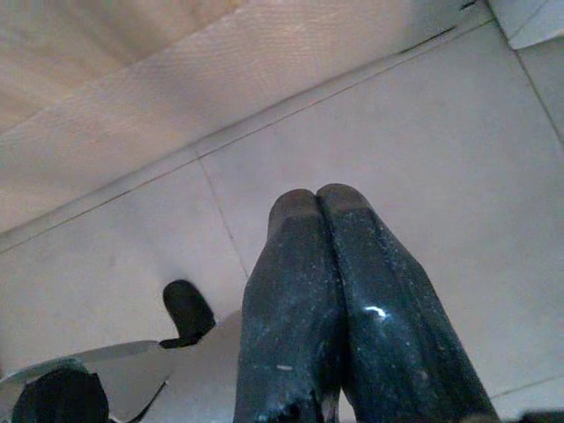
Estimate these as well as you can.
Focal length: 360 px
Prompt: Between the surface at (8, 111) and the pale tiled floor located at (423, 132), which is further from where the shot was taken?
Response: pale tiled floor located at (423, 132)

Prompt: Estimate how far from the lens the surface at (210, 94) is. In centimetres, please.
Response: 51.5

Prompt: which of the surface at (488, 256) and the surface at (115, 238) does the camera see from farther away
Response: surface at (115, 238)

